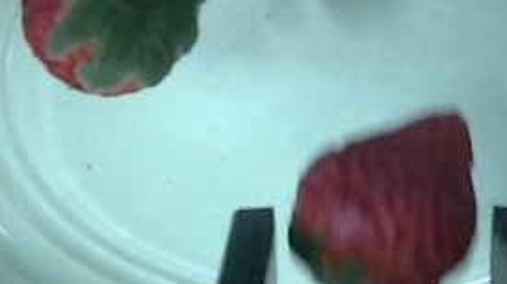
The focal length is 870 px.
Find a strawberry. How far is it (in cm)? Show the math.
Pixel: (381, 223)
Endpoints: (294, 250), (472, 191)
Size in the image = sqrt((472 - 294)^2 + (250 - 191)^2) = 188 px
Actual size: about 3.3 cm
Depth = focal length * actual size / size in the image = 870 * 3.3 / 188 = 15.3 cm
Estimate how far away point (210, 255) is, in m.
0.228
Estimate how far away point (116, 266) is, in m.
0.223
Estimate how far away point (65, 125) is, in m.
0.191
